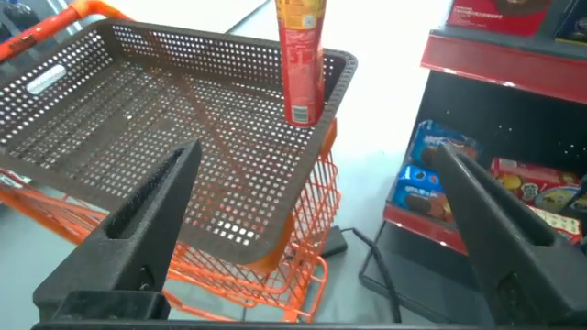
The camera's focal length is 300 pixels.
Which object, the basket at column 137, row 101 or the can at column 301, row 60, has more distance to the camera? basket
Looking at this photo, what's the depth of the spot at pixel column 561, row 181, in cm? Just the number. 59.0
Compute the depth of the spot at pixel column 104, row 258 in camera coordinates. Use cm. Just the number. 7.3
Determine whether the spot at pixel column 375, row 198 is positioned farther from the camera than the spot at pixel column 124, row 125. yes
